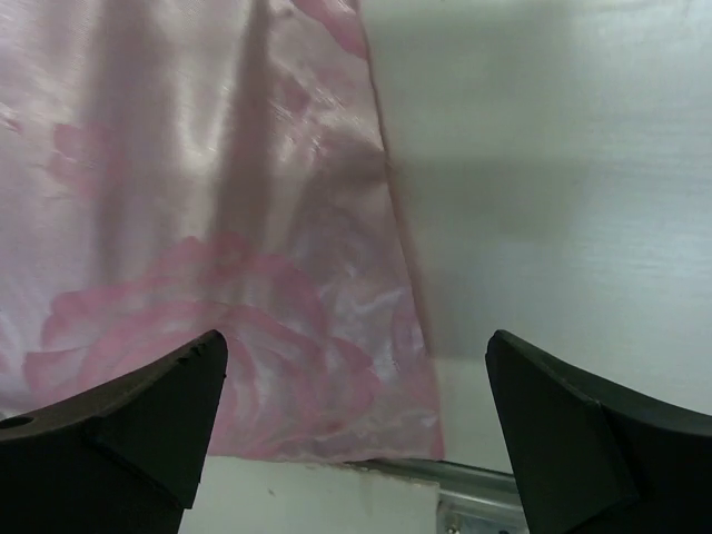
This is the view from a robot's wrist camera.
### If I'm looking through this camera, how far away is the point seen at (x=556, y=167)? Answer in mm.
167mm

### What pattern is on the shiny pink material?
large pink flowers

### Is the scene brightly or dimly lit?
dimly lit

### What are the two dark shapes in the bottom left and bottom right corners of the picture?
the gripper's fingers

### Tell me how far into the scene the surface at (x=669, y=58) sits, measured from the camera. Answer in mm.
142mm

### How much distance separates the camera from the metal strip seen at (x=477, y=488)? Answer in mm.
257mm

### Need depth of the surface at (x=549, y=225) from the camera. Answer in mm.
178mm

